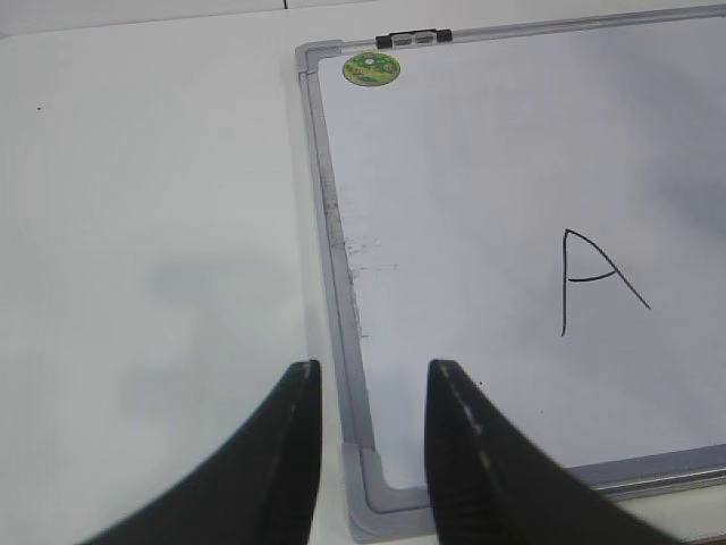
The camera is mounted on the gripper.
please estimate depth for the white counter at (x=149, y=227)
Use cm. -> Maybe 42 cm.
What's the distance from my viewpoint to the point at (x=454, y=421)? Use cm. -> The camera is 9 cm from the point at (x=454, y=421).
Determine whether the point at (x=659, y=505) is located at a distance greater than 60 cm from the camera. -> No.
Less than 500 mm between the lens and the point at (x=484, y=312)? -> Yes.
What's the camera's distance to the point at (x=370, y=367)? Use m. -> I'd estimate 0.34 m.
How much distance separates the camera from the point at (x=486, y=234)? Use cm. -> I'd estimate 40 cm.
